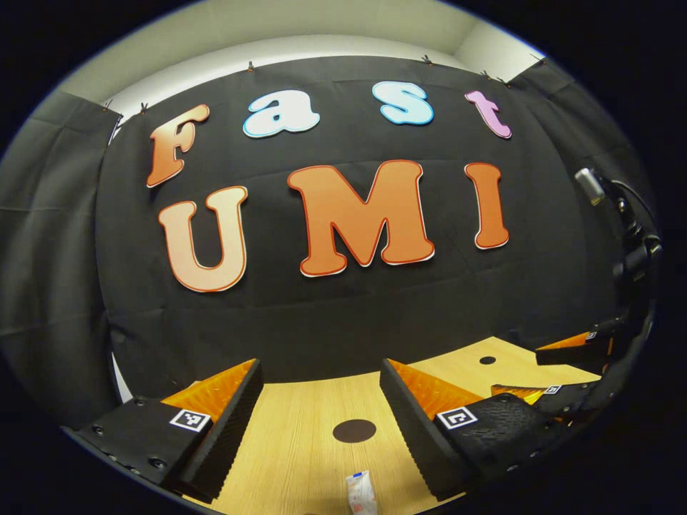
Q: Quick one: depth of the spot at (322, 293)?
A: The spot at (322, 293) has a depth from the camera of 61.6 centimetres.
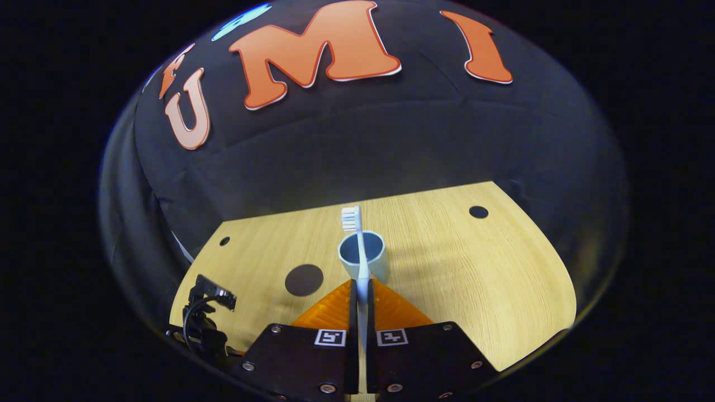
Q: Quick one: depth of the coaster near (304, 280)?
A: The coaster near (304, 280) has a depth from the camera of 34.4 centimetres.
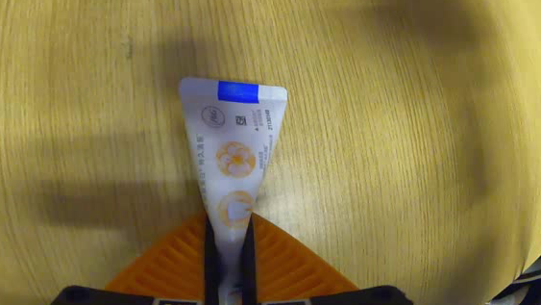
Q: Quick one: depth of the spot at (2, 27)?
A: The spot at (2, 27) has a depth from the camera of 12.7 centimetres.
